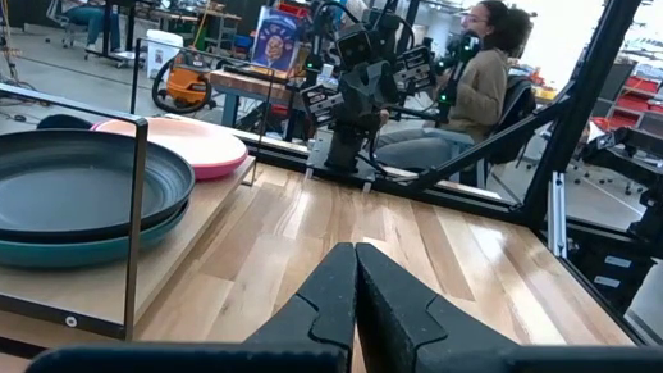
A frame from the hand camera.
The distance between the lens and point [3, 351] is 0.273 metres.
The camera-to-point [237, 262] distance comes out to 0.448 metres.
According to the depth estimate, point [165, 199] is 0.354 metres from the camera.
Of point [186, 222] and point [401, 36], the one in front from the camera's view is point [186, 222].
